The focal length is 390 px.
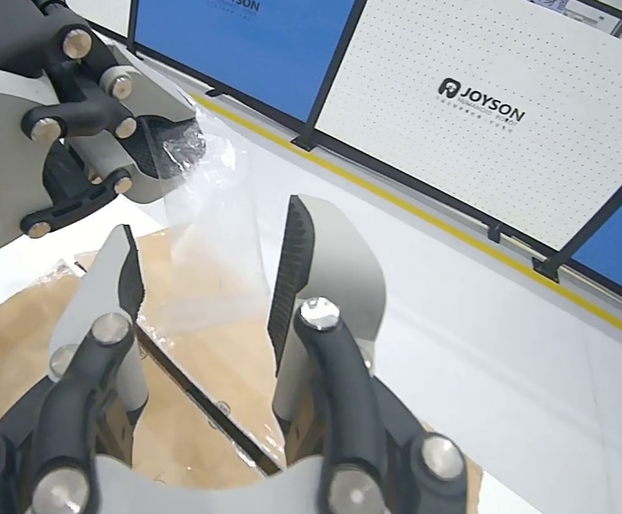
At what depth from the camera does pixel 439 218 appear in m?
2.300

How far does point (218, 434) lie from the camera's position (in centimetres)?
22.7

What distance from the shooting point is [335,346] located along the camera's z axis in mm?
85

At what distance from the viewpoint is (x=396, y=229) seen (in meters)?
2.046

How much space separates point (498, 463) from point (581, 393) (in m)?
0.597

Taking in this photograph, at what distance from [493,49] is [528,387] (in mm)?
1479

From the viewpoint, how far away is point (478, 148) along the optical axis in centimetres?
220.4

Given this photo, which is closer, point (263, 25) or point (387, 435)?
point (387, 435)

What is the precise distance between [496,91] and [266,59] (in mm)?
1249

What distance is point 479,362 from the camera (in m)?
1.567

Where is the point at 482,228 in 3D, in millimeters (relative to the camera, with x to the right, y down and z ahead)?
(932, -143, 2404)

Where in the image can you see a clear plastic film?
(221, 205)

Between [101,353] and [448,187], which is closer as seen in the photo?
[101,353]

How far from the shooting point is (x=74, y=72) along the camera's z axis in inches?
4.03

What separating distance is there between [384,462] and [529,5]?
2.304 meters

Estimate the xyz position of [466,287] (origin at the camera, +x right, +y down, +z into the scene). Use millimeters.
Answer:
(656, 144, 1902)

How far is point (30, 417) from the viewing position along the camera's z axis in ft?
0.221

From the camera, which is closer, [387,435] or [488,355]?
[387,435]
